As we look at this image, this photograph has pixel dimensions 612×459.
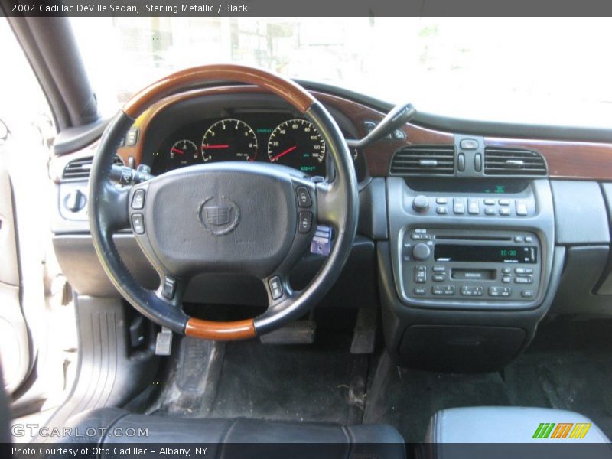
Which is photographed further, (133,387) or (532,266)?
(133,387)

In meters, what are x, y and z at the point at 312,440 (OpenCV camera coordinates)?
(0.02, 0.60, 1.48)

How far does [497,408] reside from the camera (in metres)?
1.28

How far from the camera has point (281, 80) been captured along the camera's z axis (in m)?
1.27

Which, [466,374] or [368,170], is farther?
[466,374]

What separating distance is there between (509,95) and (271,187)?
1164mm

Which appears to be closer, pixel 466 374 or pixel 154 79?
pixel 154 79

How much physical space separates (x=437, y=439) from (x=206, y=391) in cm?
136

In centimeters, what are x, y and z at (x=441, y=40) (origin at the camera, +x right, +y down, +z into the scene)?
(49, -69, 188)

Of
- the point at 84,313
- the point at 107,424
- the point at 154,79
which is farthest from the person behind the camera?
the point at 84,313

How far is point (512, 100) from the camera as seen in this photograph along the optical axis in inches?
77.0

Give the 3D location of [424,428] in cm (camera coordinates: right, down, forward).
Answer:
(48, 80, 207)

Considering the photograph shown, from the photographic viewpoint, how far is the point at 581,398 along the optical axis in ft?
7.11

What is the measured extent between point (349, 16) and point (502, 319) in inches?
45.7

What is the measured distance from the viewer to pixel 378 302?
6.29ft

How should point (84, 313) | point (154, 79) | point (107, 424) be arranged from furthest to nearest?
point (84, 313) > point (107, 424) > point (154, 79)

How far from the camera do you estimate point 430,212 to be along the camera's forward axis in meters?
1.68

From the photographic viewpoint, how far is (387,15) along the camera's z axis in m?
1.81

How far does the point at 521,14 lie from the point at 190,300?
1607 mm

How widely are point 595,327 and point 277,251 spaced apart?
5.13ft

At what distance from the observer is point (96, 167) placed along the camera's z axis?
135cm

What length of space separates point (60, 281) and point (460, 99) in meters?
1.83

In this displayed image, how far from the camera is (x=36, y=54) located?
1.76 metres
